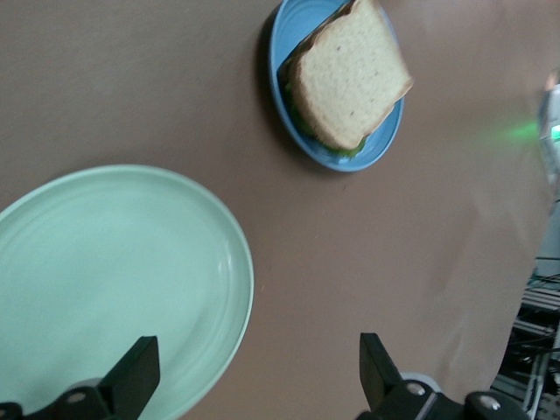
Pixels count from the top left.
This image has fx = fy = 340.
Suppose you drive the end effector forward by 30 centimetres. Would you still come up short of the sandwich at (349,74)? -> No
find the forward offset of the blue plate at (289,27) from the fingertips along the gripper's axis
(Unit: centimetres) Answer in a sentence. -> The remaining forward travel before the fingers are even with the blue plate at (289,27) is 19.6 centimetres.
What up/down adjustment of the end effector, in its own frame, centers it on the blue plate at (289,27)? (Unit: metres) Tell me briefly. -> You'd move 0.233 metres up.
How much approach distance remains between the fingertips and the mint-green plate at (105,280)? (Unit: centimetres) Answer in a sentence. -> The gripper's remaining advance to be level with the mint-green plate at (105,280) is 8.7 centimetres.
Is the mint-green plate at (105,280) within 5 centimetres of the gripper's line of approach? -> No
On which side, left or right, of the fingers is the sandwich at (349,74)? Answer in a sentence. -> With the gripper as reference, the sandwich at (349,74) sits to the right.
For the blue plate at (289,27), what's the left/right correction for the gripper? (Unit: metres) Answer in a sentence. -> Seen from the wrist camera, the blue plate at (289,27) is offset from the fingertips by 0.016 metres to the right.
